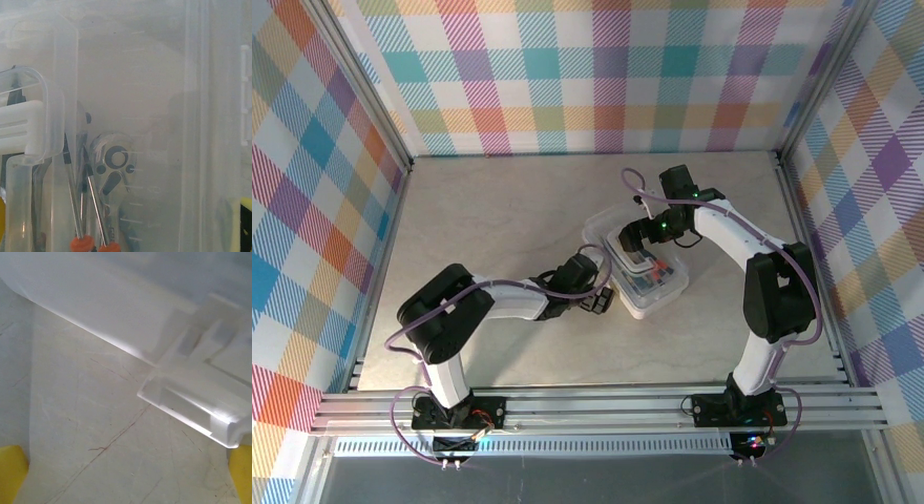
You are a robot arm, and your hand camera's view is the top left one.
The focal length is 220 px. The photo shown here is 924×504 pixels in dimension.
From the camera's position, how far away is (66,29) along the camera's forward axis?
0.687 feet

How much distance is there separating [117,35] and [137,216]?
156mm

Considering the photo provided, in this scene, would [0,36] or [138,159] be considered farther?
[0,36]

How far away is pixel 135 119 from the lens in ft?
0.600

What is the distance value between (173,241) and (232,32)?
0.519ft

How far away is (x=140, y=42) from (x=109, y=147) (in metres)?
0.094

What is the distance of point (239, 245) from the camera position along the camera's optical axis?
8.5 centimetres

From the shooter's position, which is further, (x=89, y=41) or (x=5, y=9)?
(x=5, y=9)

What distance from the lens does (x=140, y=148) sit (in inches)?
6.83

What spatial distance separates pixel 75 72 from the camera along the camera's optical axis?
0.203 m

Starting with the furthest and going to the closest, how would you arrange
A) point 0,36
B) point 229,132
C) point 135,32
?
1. point 0,36
2. point 135,32
3. point 229,132

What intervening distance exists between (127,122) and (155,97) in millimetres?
31

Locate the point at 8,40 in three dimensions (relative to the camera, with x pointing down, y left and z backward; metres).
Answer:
(-0.093, 0.127, -0.225)

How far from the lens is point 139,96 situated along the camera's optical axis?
0.186 meters

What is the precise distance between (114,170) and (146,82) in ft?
0.257

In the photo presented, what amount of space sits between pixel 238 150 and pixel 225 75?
0.055 m

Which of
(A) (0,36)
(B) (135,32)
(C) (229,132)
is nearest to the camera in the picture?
(C) (229,132)

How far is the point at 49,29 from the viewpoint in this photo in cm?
21.4

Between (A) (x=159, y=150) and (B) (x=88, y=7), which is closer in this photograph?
(A) (x=159, y=150)

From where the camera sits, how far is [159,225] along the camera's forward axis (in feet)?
0.537

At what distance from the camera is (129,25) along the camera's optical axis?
19.4 cm

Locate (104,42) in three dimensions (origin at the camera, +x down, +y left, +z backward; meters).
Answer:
(-0.077, 0.020, -0.200)

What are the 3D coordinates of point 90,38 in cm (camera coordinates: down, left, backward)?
(-8.3, 3.4, -20.3)
